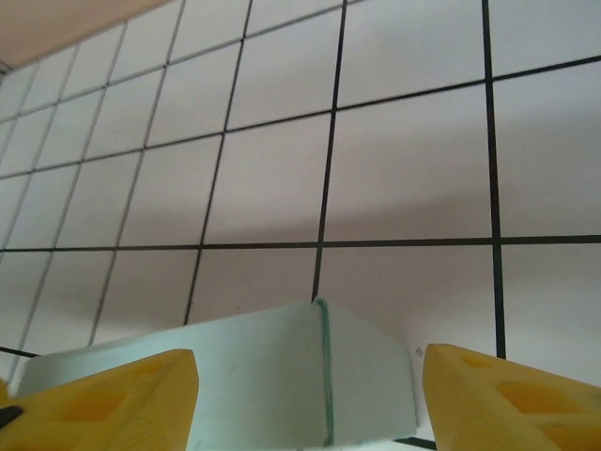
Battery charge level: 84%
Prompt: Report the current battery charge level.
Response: The battery charge level is 84%.

Prompt: When you look at this photo, can you tell me which of the two, the point at [258, 303] or the point at [480, 270], is positioned farther away from the camera that took it?
Response: point at [258, 303]

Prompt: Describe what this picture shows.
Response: A gripper with two yellow fingers is positioned around a pale, box-shaped object with a teal line along one edge, in front of a white tiled surface with dark grout lines.

Prompt: Give me the depth of the point at [123, 418]. [m] Just the number.
Response: 0.061

Prompt: I'd like to know which is nearer the camera: the point at [523, 165] or the point at [249, 237].
Response: point at [523, 165]

Prompt: Camera distance of the beige wall strip at [56, 23]? [m] Just the number.
Response: 0.532

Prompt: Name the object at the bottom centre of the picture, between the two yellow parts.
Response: It is a pale, whitish box-shaped object with a teal line along one edge.

